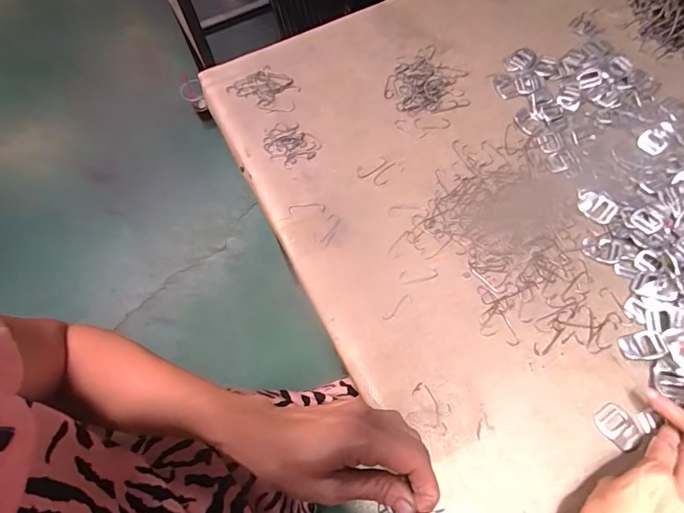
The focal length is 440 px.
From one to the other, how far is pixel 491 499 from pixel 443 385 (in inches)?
4.10

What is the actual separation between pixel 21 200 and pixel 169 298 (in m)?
0.878

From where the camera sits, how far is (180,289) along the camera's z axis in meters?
1.313

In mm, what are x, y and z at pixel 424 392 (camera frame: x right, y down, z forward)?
(81, 133, 427)

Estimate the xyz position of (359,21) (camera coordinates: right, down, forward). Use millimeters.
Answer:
(25, -347, 642)

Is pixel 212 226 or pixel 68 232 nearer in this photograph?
pixel 212 226

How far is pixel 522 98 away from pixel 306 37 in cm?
31.5

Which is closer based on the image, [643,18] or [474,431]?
[474,431]

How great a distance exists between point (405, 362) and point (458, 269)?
12.1 centimetres

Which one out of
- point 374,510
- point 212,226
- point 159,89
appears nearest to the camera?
point 374,510

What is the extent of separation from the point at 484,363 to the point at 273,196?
0.983 feet

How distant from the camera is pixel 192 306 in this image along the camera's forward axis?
1.335 metres

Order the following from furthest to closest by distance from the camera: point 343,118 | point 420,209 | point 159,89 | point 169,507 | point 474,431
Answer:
point 159,89 > point 343,118 > point 420,209 > point 474,431 > point 169,507

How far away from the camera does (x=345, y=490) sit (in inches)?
10.30

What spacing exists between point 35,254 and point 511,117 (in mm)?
1712

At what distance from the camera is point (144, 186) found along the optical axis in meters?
1.539

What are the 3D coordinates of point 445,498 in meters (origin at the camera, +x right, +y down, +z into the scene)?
(0.093, 0.218, 0.392)

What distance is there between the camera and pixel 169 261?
1.362 m

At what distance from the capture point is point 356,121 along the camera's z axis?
0.568 metres

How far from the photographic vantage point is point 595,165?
521mm

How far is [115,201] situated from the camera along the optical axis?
61.83 inches

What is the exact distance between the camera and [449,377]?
43.2cm
